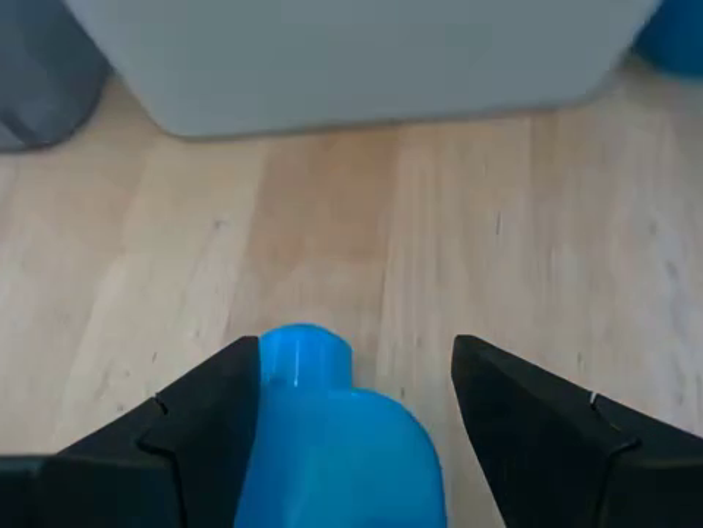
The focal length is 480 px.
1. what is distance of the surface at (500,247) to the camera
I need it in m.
0.153 meters.
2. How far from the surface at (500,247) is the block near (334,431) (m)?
0.084 meters.
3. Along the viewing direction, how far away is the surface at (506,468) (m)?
0.085 meters.
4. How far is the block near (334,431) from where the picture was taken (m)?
0.100 meters.
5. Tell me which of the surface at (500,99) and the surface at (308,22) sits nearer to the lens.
The surface at (308,22).
